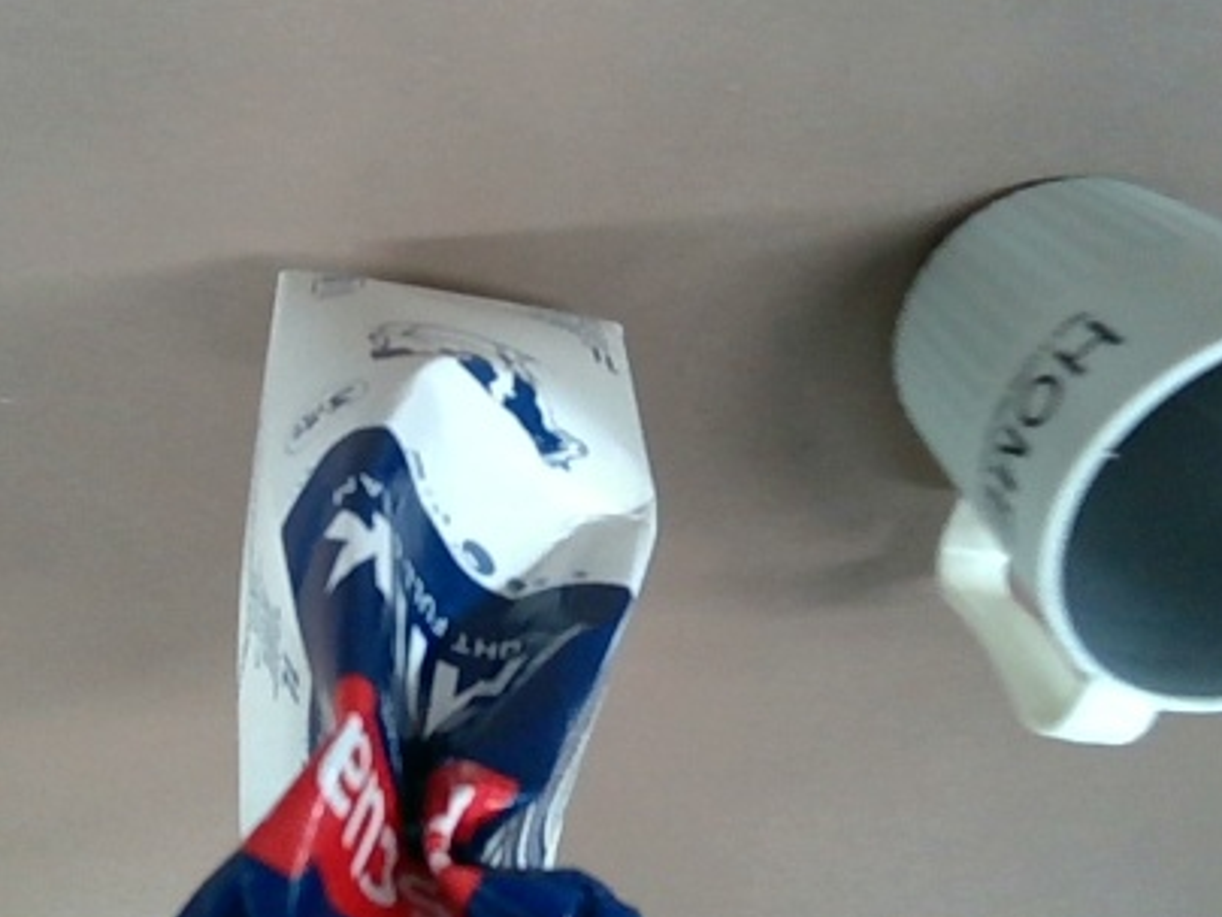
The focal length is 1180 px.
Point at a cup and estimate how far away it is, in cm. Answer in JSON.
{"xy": [1184, 425], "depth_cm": 26.6}
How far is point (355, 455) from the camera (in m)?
0.157
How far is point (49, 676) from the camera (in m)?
0.334
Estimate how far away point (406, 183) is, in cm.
26.7
